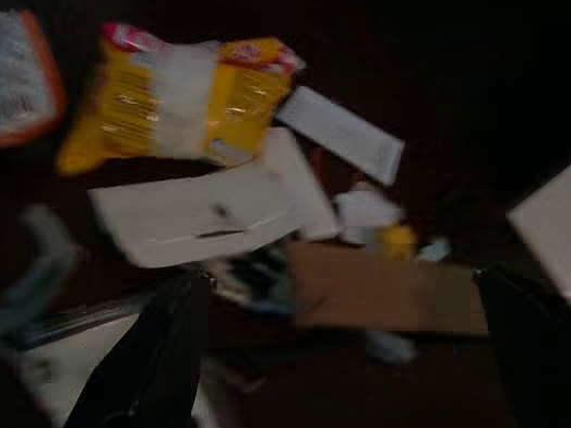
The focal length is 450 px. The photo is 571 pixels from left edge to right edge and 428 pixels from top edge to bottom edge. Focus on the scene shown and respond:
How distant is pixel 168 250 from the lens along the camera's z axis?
20.5cm

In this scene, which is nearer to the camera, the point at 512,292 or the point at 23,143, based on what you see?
the point at 512,292

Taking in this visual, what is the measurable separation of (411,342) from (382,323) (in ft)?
0.080

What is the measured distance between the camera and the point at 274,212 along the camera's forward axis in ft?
0.783

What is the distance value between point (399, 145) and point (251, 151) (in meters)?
0.134

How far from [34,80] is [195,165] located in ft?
0.284

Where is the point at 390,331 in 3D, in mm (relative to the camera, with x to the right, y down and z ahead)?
(52, 58, 215)

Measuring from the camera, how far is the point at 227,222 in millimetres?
225

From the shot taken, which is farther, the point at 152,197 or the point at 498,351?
the point at 152,197

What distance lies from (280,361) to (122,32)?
0.184 m

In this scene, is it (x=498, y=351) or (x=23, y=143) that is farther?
(x=23, y=143)

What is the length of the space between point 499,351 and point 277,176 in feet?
0.610

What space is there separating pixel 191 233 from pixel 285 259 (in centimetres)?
4.7

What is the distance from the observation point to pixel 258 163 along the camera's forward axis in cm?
26.6

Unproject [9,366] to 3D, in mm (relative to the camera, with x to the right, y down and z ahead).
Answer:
(-97, 54, 157)

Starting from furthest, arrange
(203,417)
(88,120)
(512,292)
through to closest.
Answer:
1. (88,120)
2. (203,417)
3. (512,292)

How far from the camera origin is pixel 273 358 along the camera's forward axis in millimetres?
191

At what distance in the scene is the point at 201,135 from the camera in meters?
0.231

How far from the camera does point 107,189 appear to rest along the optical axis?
21.9 cm

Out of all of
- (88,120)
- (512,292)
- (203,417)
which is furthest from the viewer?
(88,120)

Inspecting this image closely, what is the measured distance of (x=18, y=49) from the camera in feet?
0.650

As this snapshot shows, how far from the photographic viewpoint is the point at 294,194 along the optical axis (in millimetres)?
260

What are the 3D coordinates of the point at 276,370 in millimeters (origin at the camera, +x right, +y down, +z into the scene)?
(-4, 67, 188)
